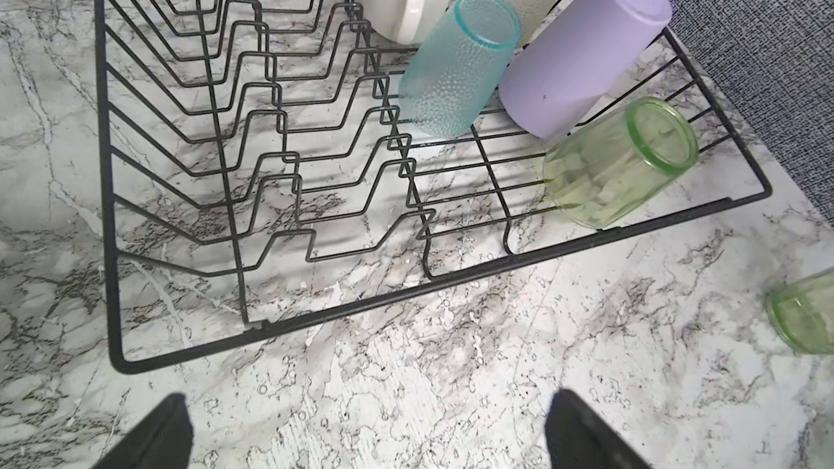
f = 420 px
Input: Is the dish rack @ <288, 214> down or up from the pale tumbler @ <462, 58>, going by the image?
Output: down
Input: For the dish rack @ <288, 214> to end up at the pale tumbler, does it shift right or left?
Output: right
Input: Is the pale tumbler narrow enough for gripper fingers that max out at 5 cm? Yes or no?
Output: no
